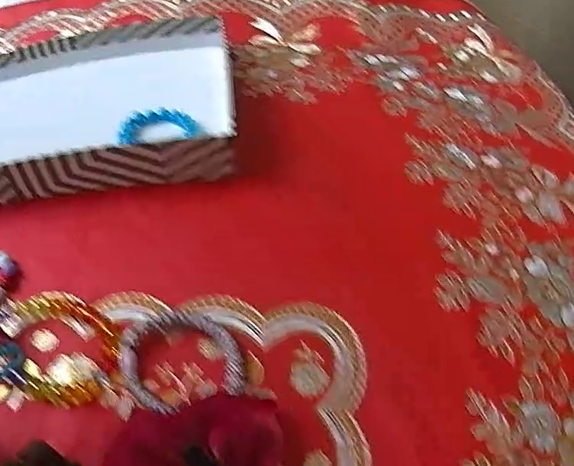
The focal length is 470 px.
### Q: distance between the spot at [220, 444] and the striped box at [37, 181]? Roughly is fine.
211 millimetres

### Give me the depth of the point at [369, 110]. Roughly is fine.
375 millimetres

### Which is nearer to us in this shot, the striped box at [37, 181] or the spot at [220, 444]?
The spot at [220, 444]

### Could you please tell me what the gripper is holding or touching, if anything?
Can't tell; no gripper is clearly visible

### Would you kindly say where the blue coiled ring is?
The blue coiled ring is in the striped box.

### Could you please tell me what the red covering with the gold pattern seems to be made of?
Fabric with gold embroidery

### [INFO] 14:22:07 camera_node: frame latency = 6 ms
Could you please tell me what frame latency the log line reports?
6 ms

